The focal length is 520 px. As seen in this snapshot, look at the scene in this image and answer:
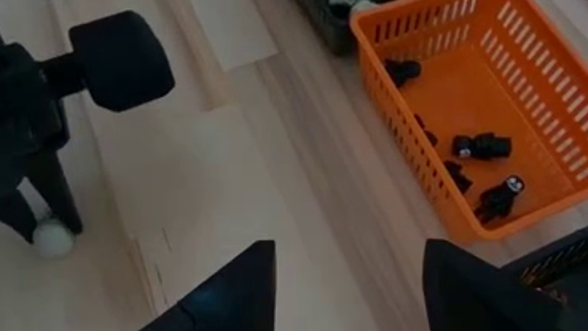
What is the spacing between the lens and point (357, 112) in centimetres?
34.7

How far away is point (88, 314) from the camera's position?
28.5 cm

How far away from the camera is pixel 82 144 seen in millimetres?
332

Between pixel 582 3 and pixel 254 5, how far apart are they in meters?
0.25

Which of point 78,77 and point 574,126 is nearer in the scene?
point 78,77

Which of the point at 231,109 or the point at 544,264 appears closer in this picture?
the point at 544,264

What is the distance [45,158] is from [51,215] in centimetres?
5.3

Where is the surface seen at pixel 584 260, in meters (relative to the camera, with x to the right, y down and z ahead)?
(0.163, 0.053, 0.287)

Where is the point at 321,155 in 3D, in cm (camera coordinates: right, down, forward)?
(1.7, -0.7, 33.2)

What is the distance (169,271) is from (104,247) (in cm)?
4.2

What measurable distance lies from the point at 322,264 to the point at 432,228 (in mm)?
71

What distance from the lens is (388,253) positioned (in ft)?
1.00

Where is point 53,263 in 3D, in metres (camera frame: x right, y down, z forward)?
(-0.139, 0.057, 0.297)

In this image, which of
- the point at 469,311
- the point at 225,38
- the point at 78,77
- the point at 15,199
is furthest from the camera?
the point at 225,38

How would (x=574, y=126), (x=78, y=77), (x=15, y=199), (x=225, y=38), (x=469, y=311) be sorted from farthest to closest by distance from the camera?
(x=225, y=38) > (x=574, y=126) > (x=15, y=199) > (x=78, y=77) > (x=469, y=311)

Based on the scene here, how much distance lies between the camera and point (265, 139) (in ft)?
1.10

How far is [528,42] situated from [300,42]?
0.494ft

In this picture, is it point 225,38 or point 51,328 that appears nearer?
point 51,328

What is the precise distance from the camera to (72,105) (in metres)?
0.34

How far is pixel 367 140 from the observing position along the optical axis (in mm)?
337

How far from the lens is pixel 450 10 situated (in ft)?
1.10

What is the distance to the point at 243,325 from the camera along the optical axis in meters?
0.07

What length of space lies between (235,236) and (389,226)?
9.3 cm
